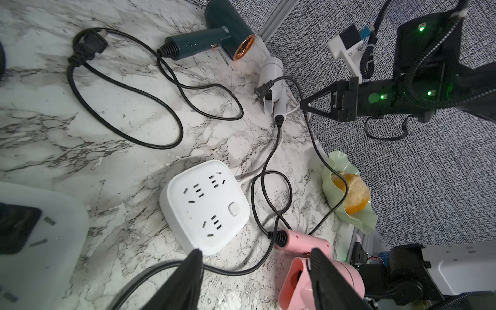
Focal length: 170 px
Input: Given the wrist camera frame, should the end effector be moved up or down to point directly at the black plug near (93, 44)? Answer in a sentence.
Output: That's a move up.
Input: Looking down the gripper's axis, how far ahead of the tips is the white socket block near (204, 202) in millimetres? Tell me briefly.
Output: 97 mm more.
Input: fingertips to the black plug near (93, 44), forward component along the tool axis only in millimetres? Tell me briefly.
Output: The black plug near (93, 44): 177 mm.
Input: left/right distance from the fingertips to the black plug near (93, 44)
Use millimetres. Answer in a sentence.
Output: That's 188 mm to the left.
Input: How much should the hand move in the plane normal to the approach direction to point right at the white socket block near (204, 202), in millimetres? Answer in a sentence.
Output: Go 57 mm to the left and 48 mm down.
